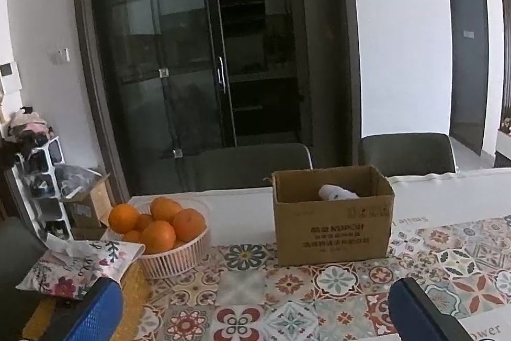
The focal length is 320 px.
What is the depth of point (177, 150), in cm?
195.6
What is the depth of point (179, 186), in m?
2.061
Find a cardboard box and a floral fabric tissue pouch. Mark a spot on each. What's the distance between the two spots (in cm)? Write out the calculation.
Cardboard box: at (315, 230), depth ≈ 60.6 cm
Floral fabric tissue pouch: at (68, 268), depth ≈ 47.7 cm
Offset across the image ≈ 44.1 cm
Depth offset = 60.6 - 47.7 = 12.9 cm
Straight-line distance = sqrt(offset across the image^2 + depth offset^2) = sqrt(44.1^2 + 12.9^2) = 45.9 cm
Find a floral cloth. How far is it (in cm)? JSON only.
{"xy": [239, 296], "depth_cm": 58.8}
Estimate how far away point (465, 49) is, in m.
3.043
